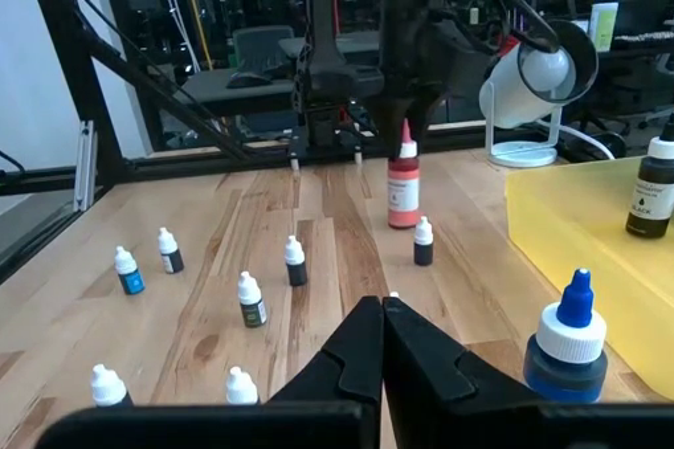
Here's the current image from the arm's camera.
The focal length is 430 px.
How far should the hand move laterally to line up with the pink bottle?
58 millimeters right

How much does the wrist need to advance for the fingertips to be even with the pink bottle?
363 millimeters

